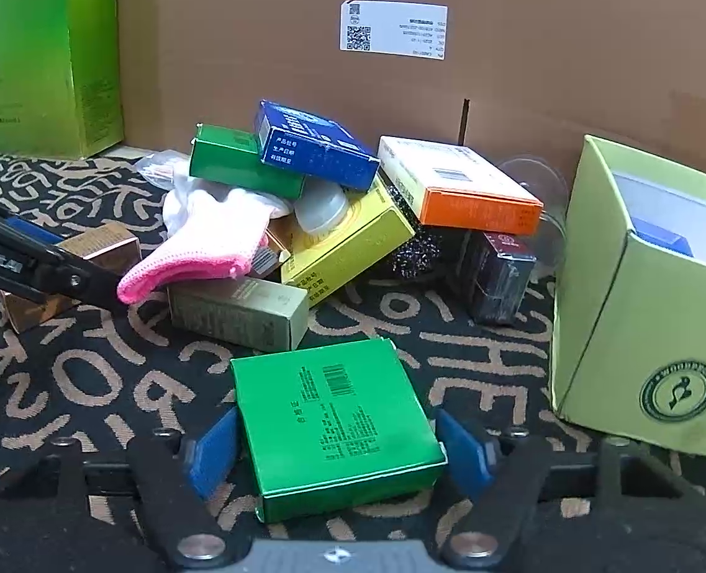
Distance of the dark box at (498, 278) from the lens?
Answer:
215 millimeters
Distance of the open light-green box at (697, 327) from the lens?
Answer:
133 millimeters
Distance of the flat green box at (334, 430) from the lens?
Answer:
127 millimeters
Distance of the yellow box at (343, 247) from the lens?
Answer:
214 millimeters
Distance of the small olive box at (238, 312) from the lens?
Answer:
190 millimeters
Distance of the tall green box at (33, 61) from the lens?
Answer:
338 millimeters
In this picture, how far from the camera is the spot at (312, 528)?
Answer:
123 millimeters
